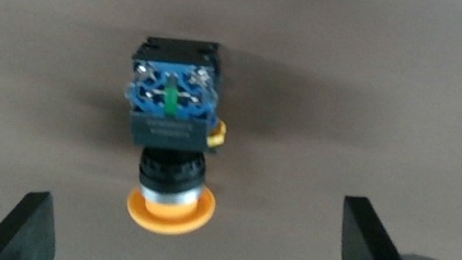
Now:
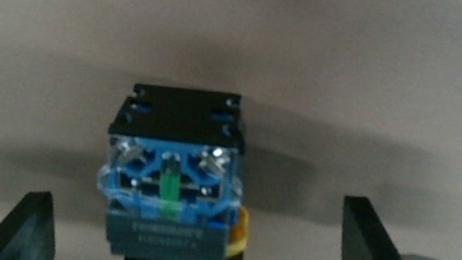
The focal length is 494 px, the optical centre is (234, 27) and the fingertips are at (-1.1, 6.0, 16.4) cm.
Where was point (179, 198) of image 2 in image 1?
[177, 103]
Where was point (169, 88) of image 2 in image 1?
[170, 37]
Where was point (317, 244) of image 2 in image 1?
[276, 156]
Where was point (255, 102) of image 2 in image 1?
[227, 48]
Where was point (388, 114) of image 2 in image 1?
[318, 55]
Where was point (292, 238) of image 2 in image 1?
[258, 151]
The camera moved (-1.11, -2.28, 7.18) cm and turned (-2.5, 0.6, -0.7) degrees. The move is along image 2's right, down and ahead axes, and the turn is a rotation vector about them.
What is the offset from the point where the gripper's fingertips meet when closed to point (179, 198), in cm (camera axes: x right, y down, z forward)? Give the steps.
Match in image 1: (177, 103)
Lens distortion: small
With the camera's turn undone = (177, 103) rotated by (2.5, -0.6, 0.7) degrees = (171, 80)
Disparity in y = 80 - 198 = -118 px
Pixels from centre = 80 - 27 = 53 px
Depth = (focal length * move down - pixels from centre * move ahead) / disparity = (494 * (-2.28) - 53 * 7.18) / (-118) = (-1126.32 - 380.54) / (-118) = -1506.86 / (-118) = 12.8 cm
Right of the camera = (x - centre x) * depth / focal length = (179 - 234) * 12.8 / 494 = -1.4 cm
Down from the camera = (y - centre y) * depth / focal length = (198 - 27) * 12.8 / 494 = 4.4 cm
Offset = (right, down, depth) - fingertips = (-1.4, 4.4, 12.8) - (-1.1, 6.0, 16.4) = (-0.3, -1.6, -3.6) cm
Would the fingertips close on that exact spot? no
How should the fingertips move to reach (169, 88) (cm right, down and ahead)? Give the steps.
Match in image 1: (170, 37)
Lens distortion: small
With the camera's turn undone = (170, 37) rotated by (2.5, -0.6, 0.7) degrees = (165, 15)
Disparity in y = 15 - 88 = -73 px
Pixels from centre = 15 - 27 = -12 px
Depth = (focal length * move down - pixels from centre * move ahead) / disparity = (494 * (-2.28) - (-12) * 7.18) / (-73) = (-1126.32 - (-86.16)) / (-73) = -1040.16 / (-73) = 14.2 cm
Right of the camera = (x - centre x) * depth / focal length = (169 - 234) * 14.2 / 494 = -1.9 cm
Down from the camera = (y - centre y) * depth / focal length = (88 - 27) * 14.2 / 494 = 1.8 cm
Offset = (right, down, depth) - fingertips = (-1.9, 1.8, 14.2) - (-1.1, 6.0, 16.4) = (-0.8, -4.2, -2.2) cm
Would the fingertips close on that exact spot? no
